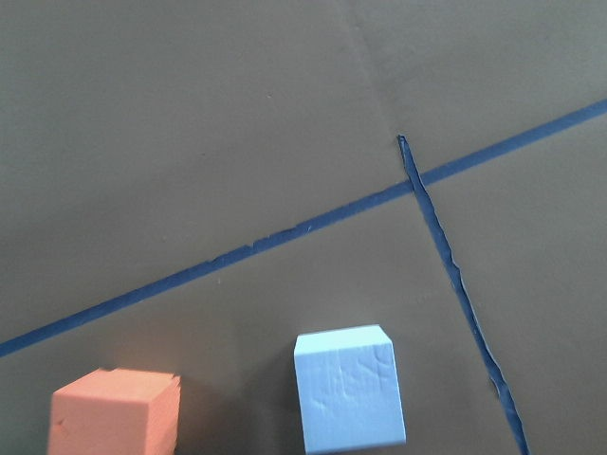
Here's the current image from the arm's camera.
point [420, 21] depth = 33.7 cm
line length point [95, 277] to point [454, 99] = 30.4 cm
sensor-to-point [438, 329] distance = 32.6 cm
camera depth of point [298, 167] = 33.4 cm
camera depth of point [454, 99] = 33.4 cm
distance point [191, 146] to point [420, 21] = 20.0 cm
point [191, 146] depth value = 33.7 cm
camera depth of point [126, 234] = 33.6 cm
